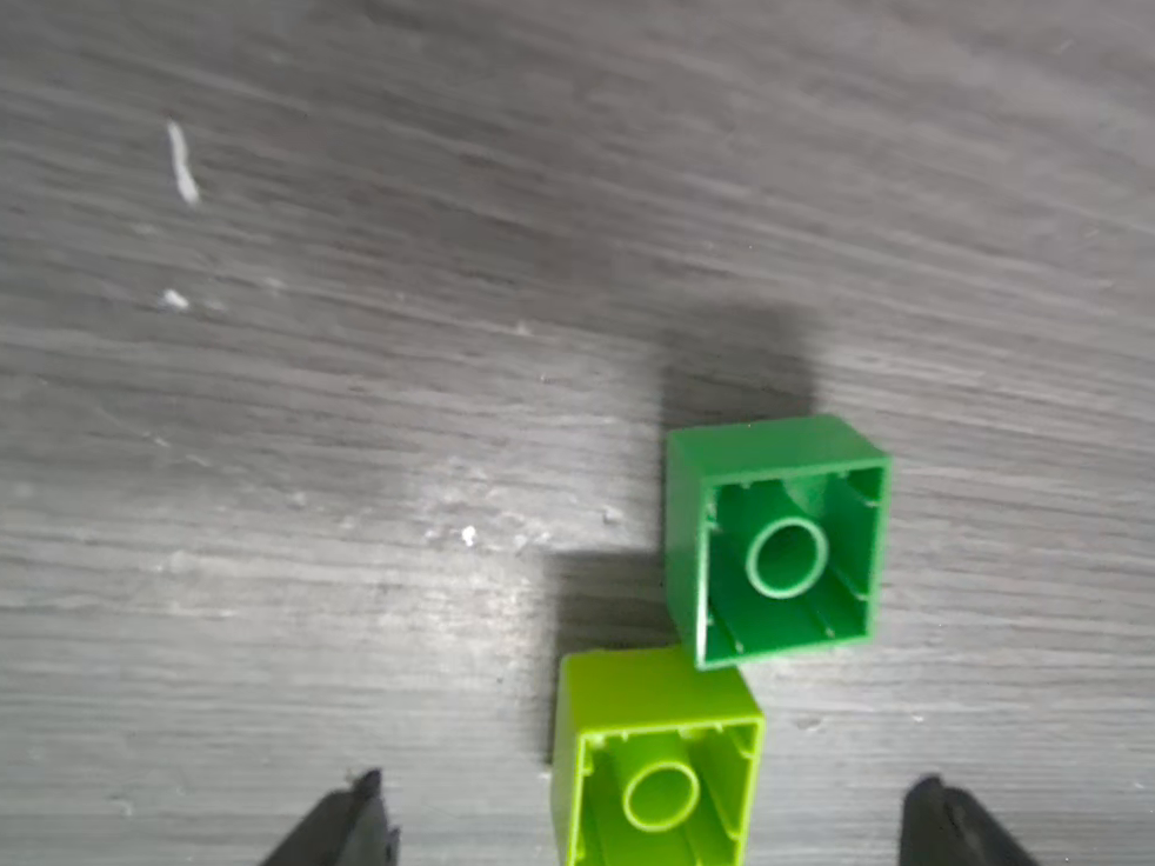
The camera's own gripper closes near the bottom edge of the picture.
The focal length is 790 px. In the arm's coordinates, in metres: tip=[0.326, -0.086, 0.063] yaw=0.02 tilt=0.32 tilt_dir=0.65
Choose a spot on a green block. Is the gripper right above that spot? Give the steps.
Green block: at (660, 725)
Going straight down, the gripper lands at: (557, 612)
Gap right in the picture ≈ 0.012 m
Gap up in the picture ≈ -0.007 m
Picture right, in the arm's axes = (cos(yaw), sin(yaw)) = (cos(0.02), sin(0.02)) = (1.000, 0.020)
Picture up, in the arm's axes = (-sin(yaw), cos(yaw)) = (-0.020, 1.000)
Move = gap right × picture right + gap up × picture up = 0.012 × (1.000, 0.020) + (-0.007) × (-0.020, 1.000) = (0.012, -0.007) m
Target = tip + move = (0.326, -0.086) + (0.012, -0.007) = (0.338, -0.093) m
Length of the move = √(0.012² + (-0.007)²) = 0.014 m
Lined up (within 0.02 m)? 0.014 < 0.02, so yes
